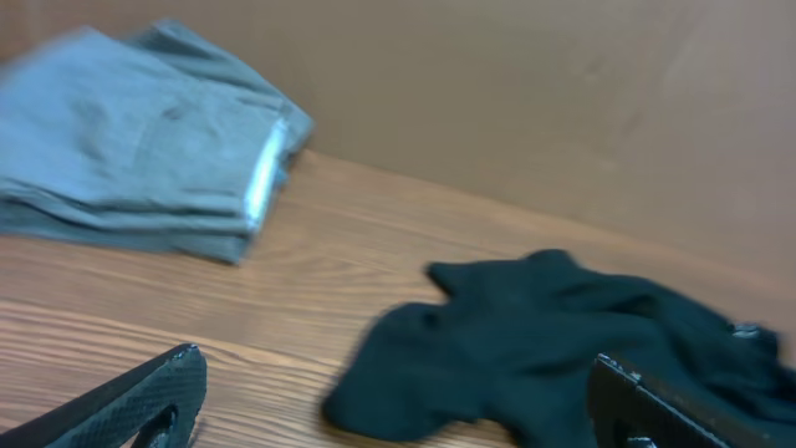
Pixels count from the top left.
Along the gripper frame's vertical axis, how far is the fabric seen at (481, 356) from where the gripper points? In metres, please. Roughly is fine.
down 0.14
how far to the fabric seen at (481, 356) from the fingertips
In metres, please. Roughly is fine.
0.21
